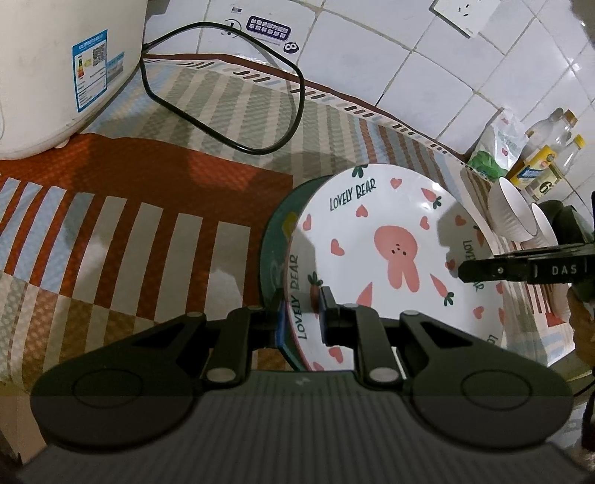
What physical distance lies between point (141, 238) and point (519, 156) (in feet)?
2.226

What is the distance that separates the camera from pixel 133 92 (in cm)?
26.0

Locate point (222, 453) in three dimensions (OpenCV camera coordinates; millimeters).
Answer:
(-14, 39, 36)

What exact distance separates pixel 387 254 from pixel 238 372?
170 millimetres

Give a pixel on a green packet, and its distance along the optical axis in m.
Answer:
[483,164], 0.460 m

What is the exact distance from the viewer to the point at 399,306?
0.192 metres

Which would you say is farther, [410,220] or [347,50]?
[347,50]

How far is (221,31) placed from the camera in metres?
0.313

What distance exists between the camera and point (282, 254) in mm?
175

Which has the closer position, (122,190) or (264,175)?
(122,190)

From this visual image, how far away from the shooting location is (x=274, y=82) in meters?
0.358

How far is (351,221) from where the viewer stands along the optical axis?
203mm

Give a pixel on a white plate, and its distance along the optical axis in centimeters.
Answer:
(391, 238), 21.5 centimeters

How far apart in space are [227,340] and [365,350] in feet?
0.135

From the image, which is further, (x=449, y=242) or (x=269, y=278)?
(x=449, y=242)

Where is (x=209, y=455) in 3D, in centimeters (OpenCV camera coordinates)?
(-1.6, 4.0, 3.5)

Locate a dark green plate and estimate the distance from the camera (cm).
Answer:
[273,246], 17.6 cm

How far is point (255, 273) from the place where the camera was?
21.1cm

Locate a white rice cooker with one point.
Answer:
(56, 75)

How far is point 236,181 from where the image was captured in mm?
248

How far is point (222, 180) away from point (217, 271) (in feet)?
0.288
